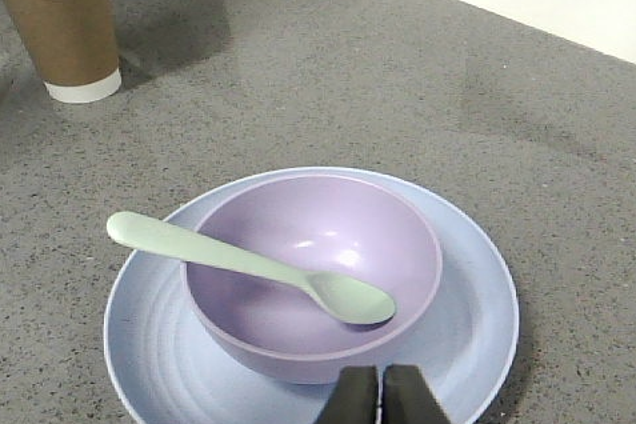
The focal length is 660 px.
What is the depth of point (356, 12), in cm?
68.9
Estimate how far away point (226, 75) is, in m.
0.594
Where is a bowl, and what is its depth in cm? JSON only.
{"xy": [307, 220], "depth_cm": 40.9}
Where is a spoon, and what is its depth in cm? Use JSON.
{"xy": [348, 298], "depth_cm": 37.9}
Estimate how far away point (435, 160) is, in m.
0.514
